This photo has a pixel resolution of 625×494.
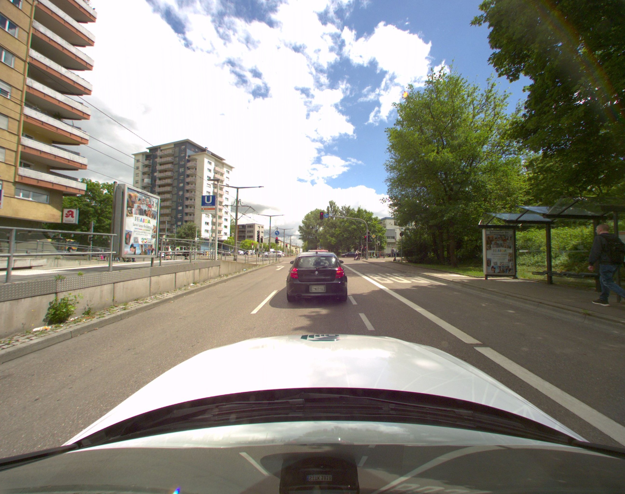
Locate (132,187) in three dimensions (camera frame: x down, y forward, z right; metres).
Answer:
(-1.51, 6.18, -4.86)

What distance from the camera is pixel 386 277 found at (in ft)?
39.0

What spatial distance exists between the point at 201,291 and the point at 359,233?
169 feet

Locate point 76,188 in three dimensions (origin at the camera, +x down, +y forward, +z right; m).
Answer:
(-5.89, 24.58, -25.27)

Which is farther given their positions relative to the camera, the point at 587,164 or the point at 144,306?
the point at 587,164

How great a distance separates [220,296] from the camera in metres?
7.39

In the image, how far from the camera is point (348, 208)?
72203 mm

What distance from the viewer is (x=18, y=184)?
68.6 ft

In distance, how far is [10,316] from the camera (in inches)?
145

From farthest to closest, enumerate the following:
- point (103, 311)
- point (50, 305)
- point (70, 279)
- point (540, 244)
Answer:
point (540, 244) → point (103, 311) → point (70, 279) → point (50, 305)

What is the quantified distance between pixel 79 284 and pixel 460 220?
18.2 metres

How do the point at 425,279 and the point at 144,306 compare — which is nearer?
the point at 144,306

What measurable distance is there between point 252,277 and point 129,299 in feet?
21.1

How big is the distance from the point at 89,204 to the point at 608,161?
46.5 m

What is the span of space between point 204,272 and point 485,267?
1228cm

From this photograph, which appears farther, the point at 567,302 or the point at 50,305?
the point at 567,302

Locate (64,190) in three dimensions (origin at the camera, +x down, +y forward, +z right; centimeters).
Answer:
(-554, 2370, -2563)

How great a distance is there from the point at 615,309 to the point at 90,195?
156 ft

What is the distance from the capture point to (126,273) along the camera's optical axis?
5957mm

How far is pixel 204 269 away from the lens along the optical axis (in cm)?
1015

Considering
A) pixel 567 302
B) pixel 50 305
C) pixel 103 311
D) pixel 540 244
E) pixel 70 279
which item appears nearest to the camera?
pixel 50 305

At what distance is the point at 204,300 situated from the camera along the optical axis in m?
6.84

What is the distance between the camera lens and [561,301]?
572 centimetres
